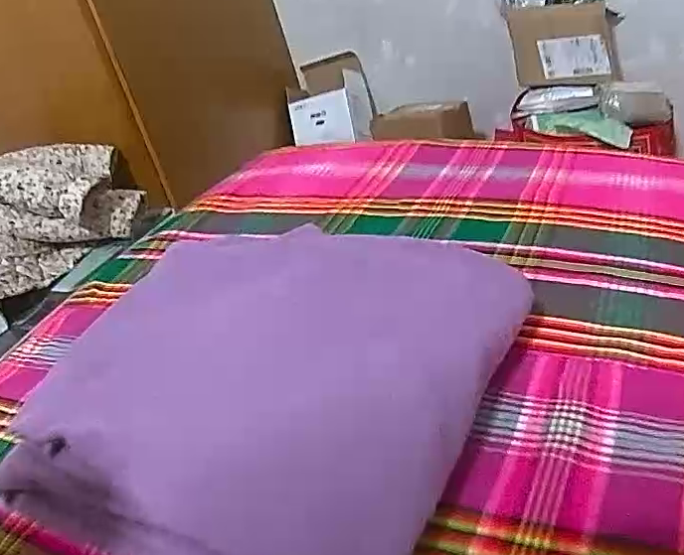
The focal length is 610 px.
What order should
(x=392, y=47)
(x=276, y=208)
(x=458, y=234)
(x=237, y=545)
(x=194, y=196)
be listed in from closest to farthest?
(x=237, y=545) < (x=458, y=234) < (x=276, y=208) < (x=194, y=196) < (x=392, y=47)

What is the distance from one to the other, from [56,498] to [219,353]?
10.5 cm

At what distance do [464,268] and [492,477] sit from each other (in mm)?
96

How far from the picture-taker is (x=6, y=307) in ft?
2.531

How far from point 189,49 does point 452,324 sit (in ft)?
3.428

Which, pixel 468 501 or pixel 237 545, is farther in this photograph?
pixel 468 501

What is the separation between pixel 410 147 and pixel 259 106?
837 mm

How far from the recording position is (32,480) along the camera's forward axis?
253 mm

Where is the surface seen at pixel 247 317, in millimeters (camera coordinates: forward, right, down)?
(276, -43, 18)

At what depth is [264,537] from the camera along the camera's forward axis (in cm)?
18.0

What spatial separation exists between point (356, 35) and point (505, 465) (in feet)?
4.238

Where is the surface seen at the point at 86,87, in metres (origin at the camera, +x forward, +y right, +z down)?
(0.980, -0.423, -0.359)

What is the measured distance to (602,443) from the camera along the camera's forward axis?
233mm

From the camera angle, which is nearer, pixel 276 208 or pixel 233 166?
pixel 276 208

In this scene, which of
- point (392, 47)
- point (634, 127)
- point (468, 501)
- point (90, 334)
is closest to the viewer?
point (468, 501)

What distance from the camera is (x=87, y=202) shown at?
85.7 cm

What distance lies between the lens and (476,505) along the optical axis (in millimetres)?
217

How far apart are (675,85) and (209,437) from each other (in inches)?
48.40

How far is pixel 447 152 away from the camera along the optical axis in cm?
55.4

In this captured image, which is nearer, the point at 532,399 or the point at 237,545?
the point at 237,545

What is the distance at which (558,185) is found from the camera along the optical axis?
1.483ft

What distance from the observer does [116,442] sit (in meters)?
0.229

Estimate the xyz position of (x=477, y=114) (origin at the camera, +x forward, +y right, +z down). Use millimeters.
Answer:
(1316, 304, -375)
